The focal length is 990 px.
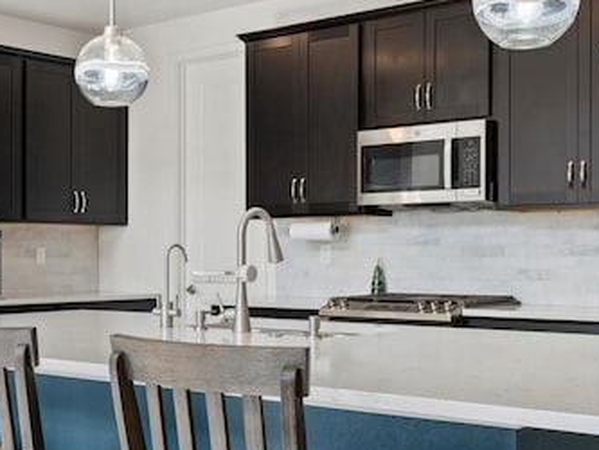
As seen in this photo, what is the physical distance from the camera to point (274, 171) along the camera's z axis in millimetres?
5660

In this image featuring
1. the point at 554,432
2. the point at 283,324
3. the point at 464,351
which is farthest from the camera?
the point at 283,324

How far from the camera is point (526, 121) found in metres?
4.77

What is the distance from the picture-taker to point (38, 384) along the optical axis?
2879 mm

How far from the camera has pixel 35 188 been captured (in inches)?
240

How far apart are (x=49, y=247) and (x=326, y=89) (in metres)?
2.35

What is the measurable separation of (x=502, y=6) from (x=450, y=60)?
2.82m

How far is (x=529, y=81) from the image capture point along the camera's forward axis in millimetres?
4767

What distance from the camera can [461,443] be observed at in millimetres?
2050

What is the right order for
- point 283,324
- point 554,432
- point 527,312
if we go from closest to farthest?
point 554,432 → point 283,324 → point 527,312

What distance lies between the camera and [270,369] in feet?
5.13

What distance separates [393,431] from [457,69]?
10.3ft

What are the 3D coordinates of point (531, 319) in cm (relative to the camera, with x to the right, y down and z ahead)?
(103, 42, 451)

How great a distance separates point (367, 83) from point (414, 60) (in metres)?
0.30

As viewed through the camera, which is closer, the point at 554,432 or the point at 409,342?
the point at 554,432

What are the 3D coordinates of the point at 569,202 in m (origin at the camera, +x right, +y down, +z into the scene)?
(1.23, -0.10, 4.66)

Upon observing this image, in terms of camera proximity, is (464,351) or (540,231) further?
(540,231)

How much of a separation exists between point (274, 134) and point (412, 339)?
294 centimetres

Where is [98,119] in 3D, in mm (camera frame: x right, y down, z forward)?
(-1339, -700, 6555)

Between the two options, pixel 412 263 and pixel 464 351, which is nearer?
pixel 464 351

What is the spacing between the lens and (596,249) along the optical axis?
195 inches

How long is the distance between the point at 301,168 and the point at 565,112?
1502mm

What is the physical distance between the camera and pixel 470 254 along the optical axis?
5342mm
